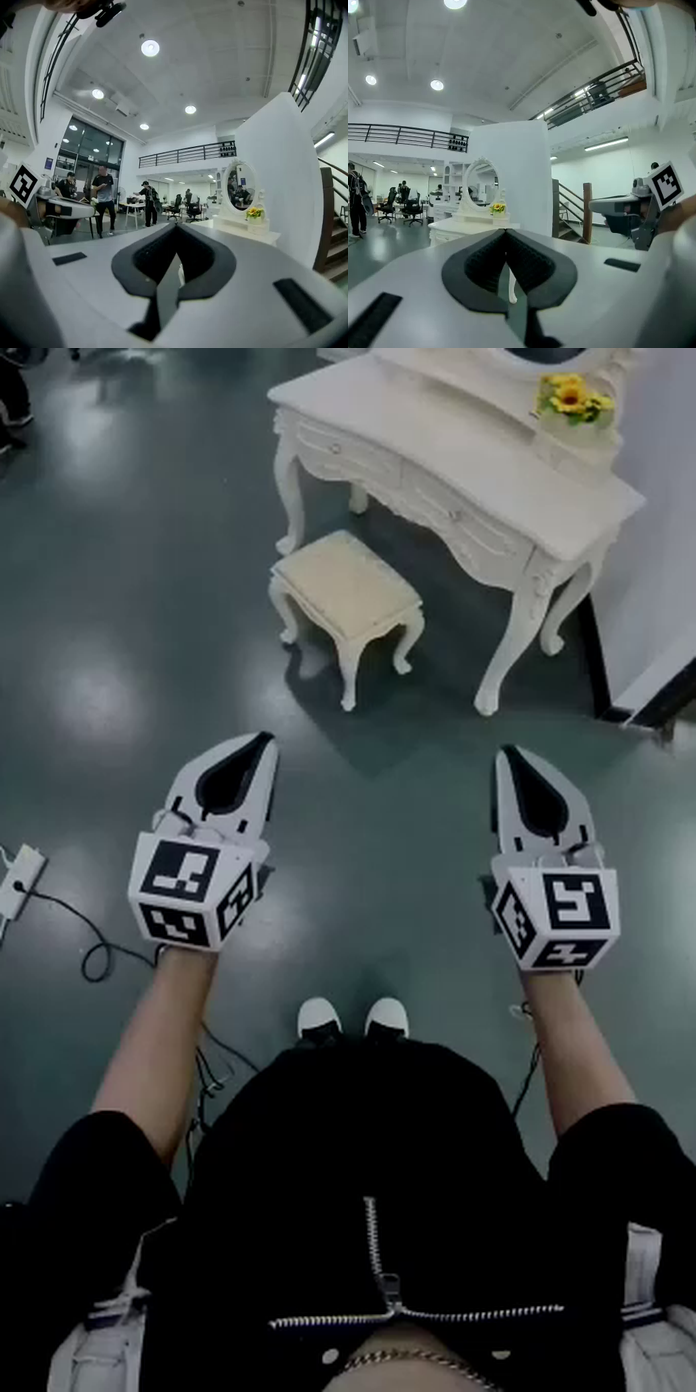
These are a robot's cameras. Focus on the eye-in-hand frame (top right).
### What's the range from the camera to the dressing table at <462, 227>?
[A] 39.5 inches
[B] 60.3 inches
A

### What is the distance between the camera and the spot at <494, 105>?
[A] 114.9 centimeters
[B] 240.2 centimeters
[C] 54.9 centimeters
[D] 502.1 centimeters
D

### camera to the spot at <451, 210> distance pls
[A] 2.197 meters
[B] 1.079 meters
A

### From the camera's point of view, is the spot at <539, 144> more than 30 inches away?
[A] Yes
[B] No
A

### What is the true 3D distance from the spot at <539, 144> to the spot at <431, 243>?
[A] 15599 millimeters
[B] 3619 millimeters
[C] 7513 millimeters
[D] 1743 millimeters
D

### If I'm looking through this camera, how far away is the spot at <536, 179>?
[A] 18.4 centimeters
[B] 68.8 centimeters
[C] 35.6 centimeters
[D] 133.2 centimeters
D

